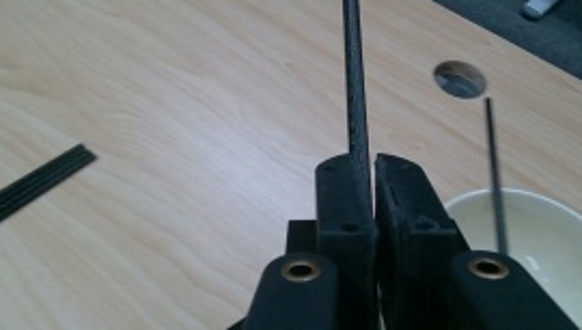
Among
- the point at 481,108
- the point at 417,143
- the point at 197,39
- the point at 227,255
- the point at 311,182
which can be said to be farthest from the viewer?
the point at 197,39

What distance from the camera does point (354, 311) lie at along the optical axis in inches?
3.01

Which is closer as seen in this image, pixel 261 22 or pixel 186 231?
pixel 186 231

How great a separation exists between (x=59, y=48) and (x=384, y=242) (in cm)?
41.2

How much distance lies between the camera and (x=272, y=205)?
13.09 inches

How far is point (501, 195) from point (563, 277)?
0.064 metres

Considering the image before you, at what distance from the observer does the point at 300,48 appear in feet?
1.414

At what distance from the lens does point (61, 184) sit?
33.7cm

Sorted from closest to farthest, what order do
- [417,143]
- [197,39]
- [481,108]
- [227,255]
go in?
[227,255] < [417,143] < [481,108] < [197,39]

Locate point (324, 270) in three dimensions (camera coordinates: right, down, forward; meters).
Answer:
(0.005, 0.016, 0.070)

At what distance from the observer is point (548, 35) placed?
1.447 m

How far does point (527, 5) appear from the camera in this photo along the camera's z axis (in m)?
1.484

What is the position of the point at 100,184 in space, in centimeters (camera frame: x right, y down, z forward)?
(-13.3, 1.4, 33.8)

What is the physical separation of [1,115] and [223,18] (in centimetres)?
20.3

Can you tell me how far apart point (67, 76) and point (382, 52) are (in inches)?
10.75

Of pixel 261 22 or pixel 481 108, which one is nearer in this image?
pixel 481 108

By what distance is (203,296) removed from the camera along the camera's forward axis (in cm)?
29.4

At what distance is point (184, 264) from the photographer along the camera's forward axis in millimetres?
305

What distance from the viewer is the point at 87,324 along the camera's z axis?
28.2cm

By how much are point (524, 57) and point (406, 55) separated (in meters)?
0.119

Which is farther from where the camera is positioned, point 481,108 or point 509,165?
point 481,108

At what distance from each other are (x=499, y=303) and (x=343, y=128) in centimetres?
32.1

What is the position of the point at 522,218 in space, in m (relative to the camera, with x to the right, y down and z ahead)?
(0.137, 0.032, 0.268)
